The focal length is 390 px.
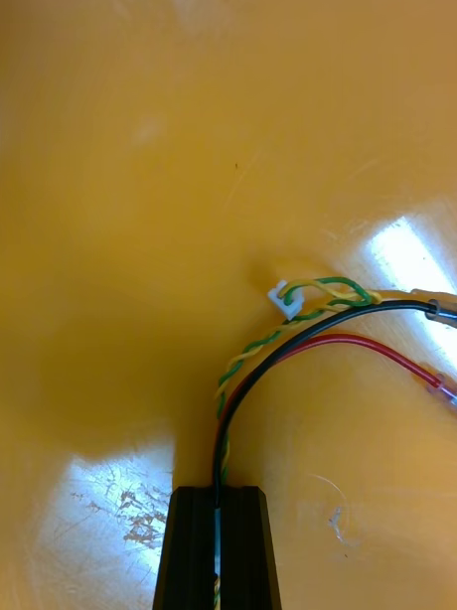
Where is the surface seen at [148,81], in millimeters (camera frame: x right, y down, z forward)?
(-14, -40, 70)

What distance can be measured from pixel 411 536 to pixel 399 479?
0.83 inches

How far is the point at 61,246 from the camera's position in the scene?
0.077 meters

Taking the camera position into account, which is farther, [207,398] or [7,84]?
[207,398]

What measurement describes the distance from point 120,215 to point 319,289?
0.143ft

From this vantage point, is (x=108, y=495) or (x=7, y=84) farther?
(x=108, y=495)

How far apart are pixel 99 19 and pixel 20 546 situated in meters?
0.121

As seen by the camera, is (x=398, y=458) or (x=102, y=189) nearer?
(x=102, y=189)

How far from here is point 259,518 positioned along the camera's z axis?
8.9 cm

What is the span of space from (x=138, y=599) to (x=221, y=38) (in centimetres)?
13.7

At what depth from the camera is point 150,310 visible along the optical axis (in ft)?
0.271

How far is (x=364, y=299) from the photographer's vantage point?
86mm

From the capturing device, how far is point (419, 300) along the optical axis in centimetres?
8.7

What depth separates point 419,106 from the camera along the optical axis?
2.95 inches

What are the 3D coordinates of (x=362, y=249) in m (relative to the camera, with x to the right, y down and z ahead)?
(0.028, -0.012, 0.082)

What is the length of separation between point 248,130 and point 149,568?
11.1cm

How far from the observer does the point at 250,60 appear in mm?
70

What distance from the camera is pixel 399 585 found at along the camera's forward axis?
0.371 ft

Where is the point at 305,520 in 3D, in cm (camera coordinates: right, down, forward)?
(2.0, 5.7, 10.3)

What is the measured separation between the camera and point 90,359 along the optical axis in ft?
0.278
